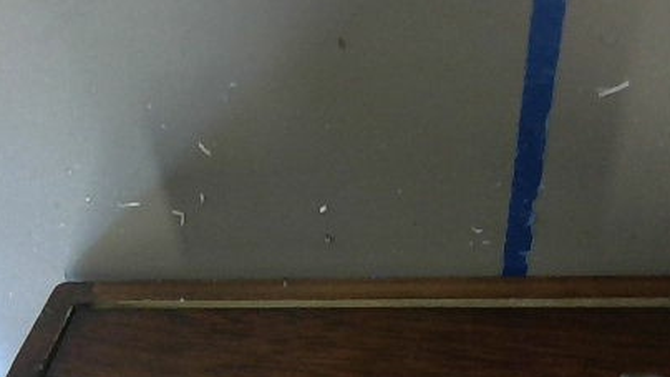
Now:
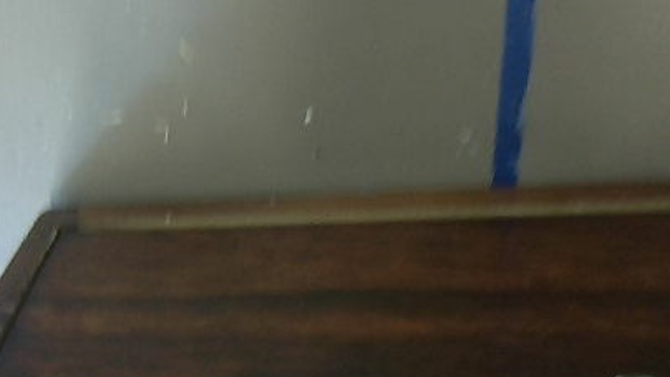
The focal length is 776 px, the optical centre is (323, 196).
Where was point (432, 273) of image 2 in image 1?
[443, 367]
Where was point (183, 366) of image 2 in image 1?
out of view
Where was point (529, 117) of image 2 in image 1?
[541, 212]
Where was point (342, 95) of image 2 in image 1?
[357, 188]
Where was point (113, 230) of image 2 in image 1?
[128, 308]
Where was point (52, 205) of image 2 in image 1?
[66, 279]
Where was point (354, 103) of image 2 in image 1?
[369, 195]
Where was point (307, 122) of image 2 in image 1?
[321, 213]
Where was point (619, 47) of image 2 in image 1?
[631, 153]
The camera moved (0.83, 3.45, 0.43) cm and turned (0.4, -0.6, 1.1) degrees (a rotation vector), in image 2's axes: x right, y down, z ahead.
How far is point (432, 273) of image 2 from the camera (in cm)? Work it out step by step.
In image 1: (443, 367)
Lens distortion: small
With the camera's turn undone = (443, 367) rotated by (-0.4, 0.6, -1.1) degrees = (455, 371)
Parallax in y = 371 - 273 = 98 px
Pixels from centre = 371 - 196 = 175 px
Depth = (focal length × move down - pixels from centre × move ahead) / parallax = (776 × 3.45 - 175 × 0.43) / 98 = (2677.2 - 75.25) / 98 = 2601.95 / 98 = 26.6 cm
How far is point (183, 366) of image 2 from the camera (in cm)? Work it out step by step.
In image 1: out of view, so can't triangulate
Depth by eye ≈ 24.2 cm
